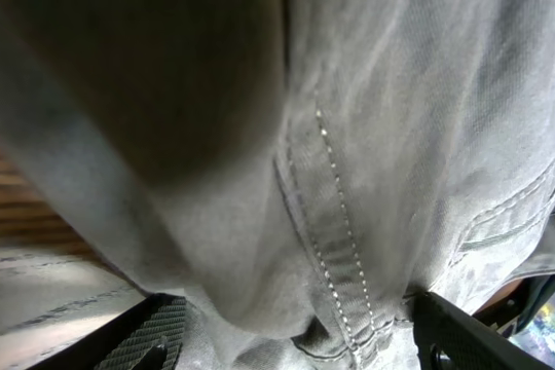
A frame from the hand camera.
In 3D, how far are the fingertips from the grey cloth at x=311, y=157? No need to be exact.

Approx. 4 cm

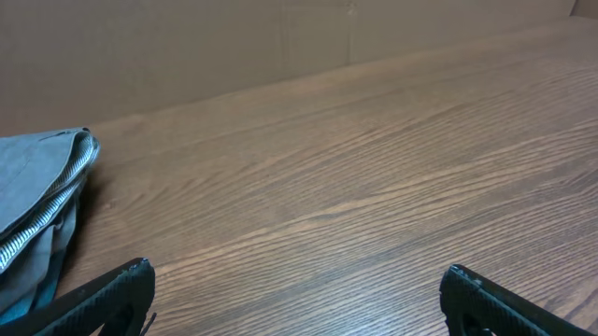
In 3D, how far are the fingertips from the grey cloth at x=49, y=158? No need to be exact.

Approx. 32 cm

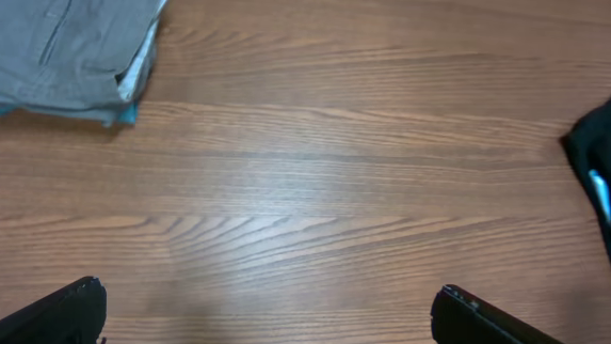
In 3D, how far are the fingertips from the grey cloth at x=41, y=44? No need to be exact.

Approx. 45 cm

